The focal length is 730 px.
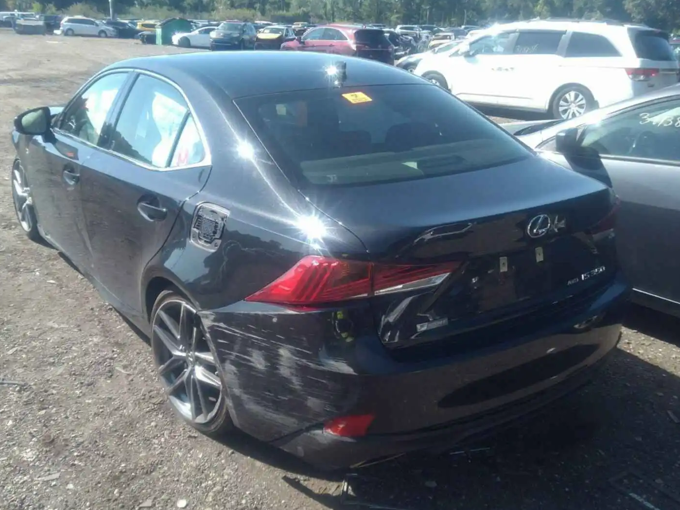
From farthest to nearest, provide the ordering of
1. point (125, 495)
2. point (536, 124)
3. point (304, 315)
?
point (536, 124)
point (125, 495)
point (304, 315)

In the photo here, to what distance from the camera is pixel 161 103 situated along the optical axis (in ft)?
12.0

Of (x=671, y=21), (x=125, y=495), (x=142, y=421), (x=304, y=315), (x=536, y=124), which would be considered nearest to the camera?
(x=304, y=315)

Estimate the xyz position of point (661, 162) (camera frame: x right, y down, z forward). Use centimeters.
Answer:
(186, -54, 429)

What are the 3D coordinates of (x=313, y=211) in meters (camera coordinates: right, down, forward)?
(-0.10, -0.16, 2.66)

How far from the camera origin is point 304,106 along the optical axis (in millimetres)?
3333

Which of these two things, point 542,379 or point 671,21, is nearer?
point 542,379

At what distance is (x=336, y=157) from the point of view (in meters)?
3.08

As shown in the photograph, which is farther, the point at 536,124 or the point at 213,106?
the point at 536,124

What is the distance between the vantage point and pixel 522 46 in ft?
44.9

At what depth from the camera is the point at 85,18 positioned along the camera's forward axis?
57.1m

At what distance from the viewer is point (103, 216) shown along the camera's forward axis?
3.90m

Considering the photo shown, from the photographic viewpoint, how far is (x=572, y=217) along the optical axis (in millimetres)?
2930

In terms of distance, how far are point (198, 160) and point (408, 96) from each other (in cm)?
115

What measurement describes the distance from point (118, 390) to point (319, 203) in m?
1.77

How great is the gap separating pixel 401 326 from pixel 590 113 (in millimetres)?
3075

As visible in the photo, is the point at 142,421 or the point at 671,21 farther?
the point at 671,21

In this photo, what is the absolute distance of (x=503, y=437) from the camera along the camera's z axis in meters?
3.39

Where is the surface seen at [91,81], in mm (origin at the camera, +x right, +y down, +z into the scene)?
(-1590, -1104, 4654)

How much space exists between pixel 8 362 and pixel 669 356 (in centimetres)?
377

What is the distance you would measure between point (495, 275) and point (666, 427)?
151cm

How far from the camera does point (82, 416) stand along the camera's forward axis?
11.5 ft

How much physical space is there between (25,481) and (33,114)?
2783 millimetres
